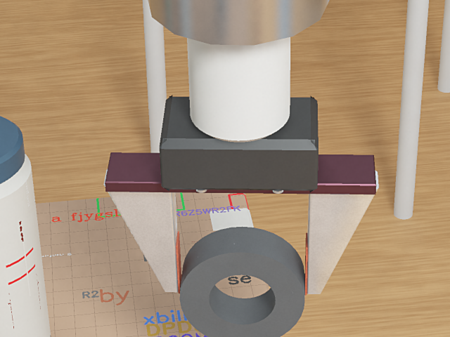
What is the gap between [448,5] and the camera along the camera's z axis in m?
2.194

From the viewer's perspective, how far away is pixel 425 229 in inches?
77.13

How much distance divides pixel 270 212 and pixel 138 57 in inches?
20.81

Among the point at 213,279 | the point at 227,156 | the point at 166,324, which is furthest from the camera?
the point at 166,324

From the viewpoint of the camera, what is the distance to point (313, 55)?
2398 millimetres

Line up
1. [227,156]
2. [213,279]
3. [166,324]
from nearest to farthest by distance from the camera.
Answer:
[227,156], [213,279], [166,324]

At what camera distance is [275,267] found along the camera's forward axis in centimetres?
63.2

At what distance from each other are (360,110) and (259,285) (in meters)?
1.455

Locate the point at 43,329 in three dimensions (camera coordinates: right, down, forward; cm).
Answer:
(-9.9, 8.8, 73.6)

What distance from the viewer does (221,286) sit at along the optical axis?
2.649 ft

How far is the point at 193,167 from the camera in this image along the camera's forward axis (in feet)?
1.925

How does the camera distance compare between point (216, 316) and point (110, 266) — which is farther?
point (110, 266)

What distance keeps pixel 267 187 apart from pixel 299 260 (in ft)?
0.232

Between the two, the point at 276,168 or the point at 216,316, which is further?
the point at 216,316

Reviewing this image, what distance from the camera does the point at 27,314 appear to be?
2.352 feet

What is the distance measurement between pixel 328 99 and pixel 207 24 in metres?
1.756

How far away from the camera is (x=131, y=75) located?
2348 millimetres

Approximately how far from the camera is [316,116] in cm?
59.8

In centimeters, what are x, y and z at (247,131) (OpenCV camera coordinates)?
(0.9, -1.6, 57.2)

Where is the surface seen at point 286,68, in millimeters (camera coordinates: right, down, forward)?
(26, -42, 568)

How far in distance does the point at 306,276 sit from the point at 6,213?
15.6 centimetres

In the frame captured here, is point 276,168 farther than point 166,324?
No
